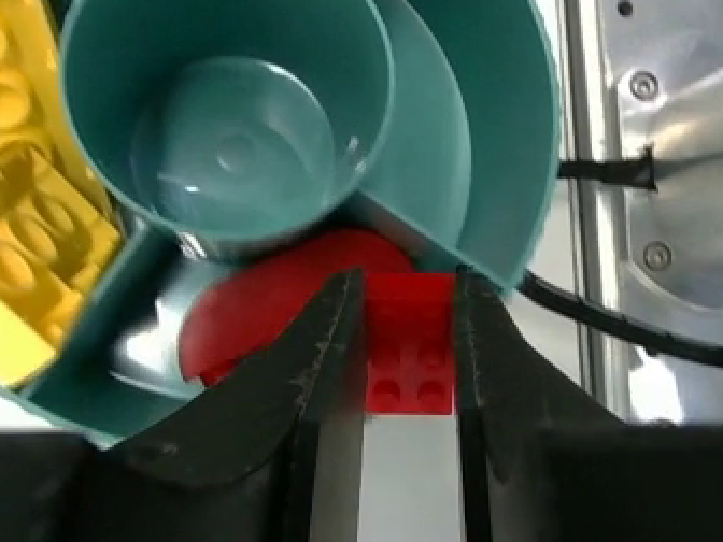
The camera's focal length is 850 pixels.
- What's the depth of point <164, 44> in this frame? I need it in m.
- ~0.214 metres
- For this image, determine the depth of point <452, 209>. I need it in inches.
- ~9.1 inches
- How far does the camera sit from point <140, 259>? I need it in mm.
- ~188 millimetres
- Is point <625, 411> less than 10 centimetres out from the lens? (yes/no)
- no
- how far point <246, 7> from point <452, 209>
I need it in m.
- ~0.077 metres
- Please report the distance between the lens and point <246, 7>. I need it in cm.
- ~20.3 centimetres
